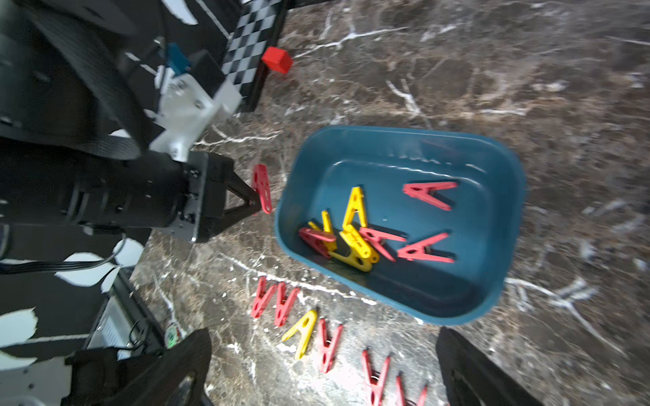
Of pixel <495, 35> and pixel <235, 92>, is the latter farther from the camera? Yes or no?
no
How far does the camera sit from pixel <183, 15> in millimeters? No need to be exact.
555 millimeters
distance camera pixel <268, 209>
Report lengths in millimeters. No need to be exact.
277 millimeters
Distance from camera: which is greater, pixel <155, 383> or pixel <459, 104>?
pixel <459, 104>
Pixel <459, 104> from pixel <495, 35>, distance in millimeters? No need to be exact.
95 millimeters
